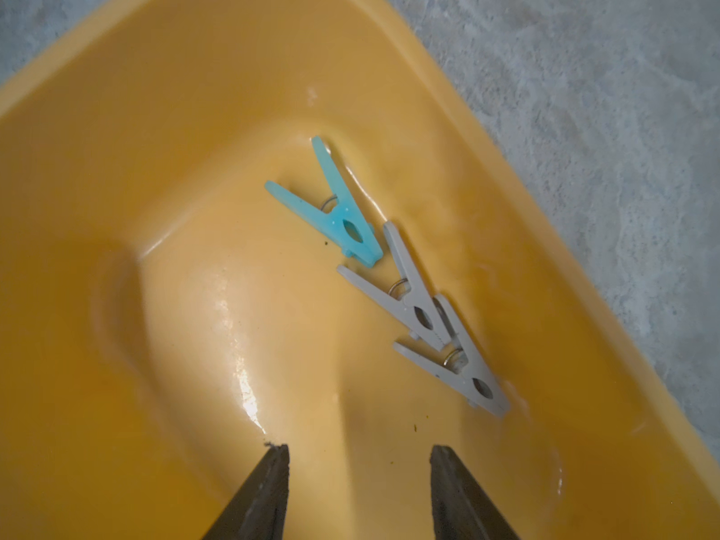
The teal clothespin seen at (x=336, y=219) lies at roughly 13 centimeters from the camera.
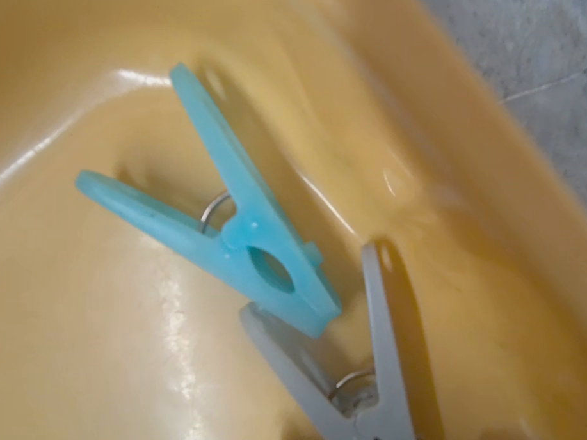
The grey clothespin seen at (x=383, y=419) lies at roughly 9 centimeters from the camera.
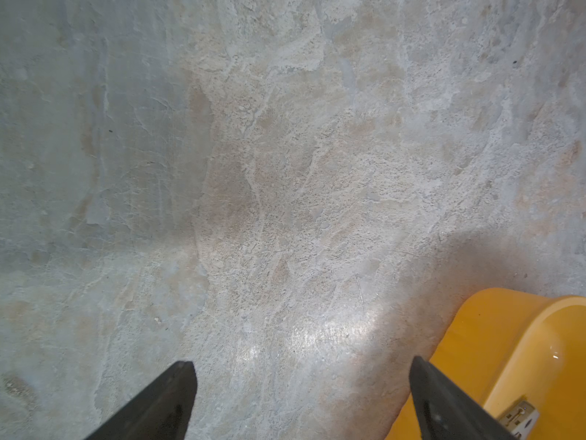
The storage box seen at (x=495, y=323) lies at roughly 17 centimeters from the camera.
